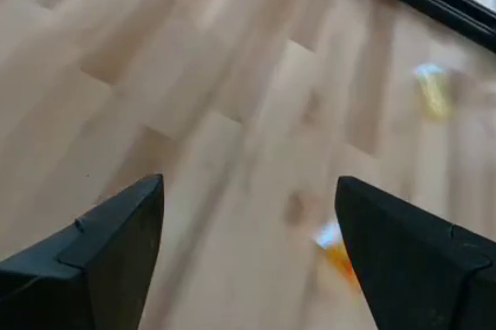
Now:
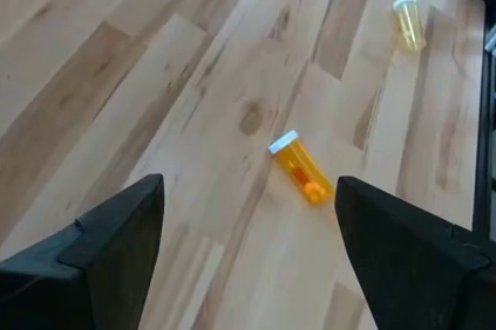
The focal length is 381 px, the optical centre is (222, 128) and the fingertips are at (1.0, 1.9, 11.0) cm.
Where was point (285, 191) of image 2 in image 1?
[335, 283]
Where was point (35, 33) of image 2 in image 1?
[85, 145]
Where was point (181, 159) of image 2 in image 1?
[232, 261]
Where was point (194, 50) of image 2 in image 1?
[232, 145]
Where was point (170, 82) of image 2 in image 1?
[213, 180]
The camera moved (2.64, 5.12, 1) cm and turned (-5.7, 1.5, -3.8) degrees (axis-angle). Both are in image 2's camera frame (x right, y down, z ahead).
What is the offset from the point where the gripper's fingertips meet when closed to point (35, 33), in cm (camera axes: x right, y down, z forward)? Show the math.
In image 1: (85, 145)
Lens distortion: small
Without the rotation = (85, 145) rotated by (5.7, -1.5, 3.8) degrees = (74, 98)
Disparity in y = 98 - 33 = 65 px
Pixels from centre = 98 - 128 = -30 px
Depth = (focal length * move down - pixels from centre * move ahead) / disparity = (381 * 5.12 - (-30) * 1) / 65 = (1950.72 - (-30)) / 65 = 1980.72 / 65 = 30.5 cm
Right of the camera ~ -15.1 cm
Down from the camera ~ -7.7 cm
From the fingertips = (right, down, depth) - fingertips = (-15.1, -7.7, 30.5) - (1.0, 1.9, 11.0) = (-16.1, -9.6, 19.5) cm
Between the fingers? no
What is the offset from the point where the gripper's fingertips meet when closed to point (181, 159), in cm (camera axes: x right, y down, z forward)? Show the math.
In image 1: (232, 261)
Lens distortion: small
Without the rotation = (232, 261) rotated by (5.7, -1.5, 3.8) degrees = (215, 220)
Disparity in y = 220 - 159 = 61 px
Pixels from centre = 220 - 128 = 92 px
Depth = (focal length * move down - pixels from centre * move ahead) / disparity = (381 * 5.12 - 92 * 1) / 61 = (1950.72 - 92) / 61 = 1858.72 / 61 = 30.5 cm
Right of the camera = (x - centre x) * depth / focal length = (181 - 222) * 30.5 / 381 = -3.3 cm
Down from the camera = (y - centre y) * depth / focal length = (159 - 128) * 30.5 / 381 = 2.5 cm
From the fingertips = (right, down, depth) - fingertips = (-3.3, 2.5, 30.5) - (1.0, 1.9, 11.0) = (-4.3, 0.6, 19.5) cm
Between the fingers? no
